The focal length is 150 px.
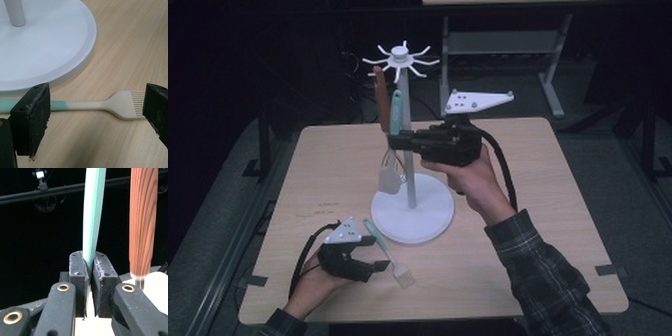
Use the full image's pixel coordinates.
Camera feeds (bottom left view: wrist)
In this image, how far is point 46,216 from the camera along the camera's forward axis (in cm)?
100.8

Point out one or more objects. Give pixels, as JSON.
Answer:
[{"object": "green handle", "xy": [94, 210]}, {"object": "wooden-handled utensil", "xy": [143, 220]}]

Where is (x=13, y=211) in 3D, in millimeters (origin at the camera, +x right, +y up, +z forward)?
(-445, 255, 928)

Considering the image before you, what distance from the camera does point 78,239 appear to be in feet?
3.771

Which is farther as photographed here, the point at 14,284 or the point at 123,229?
the point at 123,229

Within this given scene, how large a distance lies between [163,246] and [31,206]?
119.8 cm

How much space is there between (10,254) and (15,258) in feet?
0.159

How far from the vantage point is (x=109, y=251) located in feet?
4.196

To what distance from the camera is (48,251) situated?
3.614 feet

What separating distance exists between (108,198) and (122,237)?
1.100 feet

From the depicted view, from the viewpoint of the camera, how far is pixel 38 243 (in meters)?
1.057

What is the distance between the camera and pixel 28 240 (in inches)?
40.42

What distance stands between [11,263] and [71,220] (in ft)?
1.740

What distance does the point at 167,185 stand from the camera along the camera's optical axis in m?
1.214

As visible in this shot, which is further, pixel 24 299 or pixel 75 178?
pixel 24 299

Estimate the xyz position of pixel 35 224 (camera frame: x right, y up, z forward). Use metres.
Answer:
(-0.328, 0.186, 1.002)

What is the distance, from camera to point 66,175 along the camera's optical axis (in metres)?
0.964
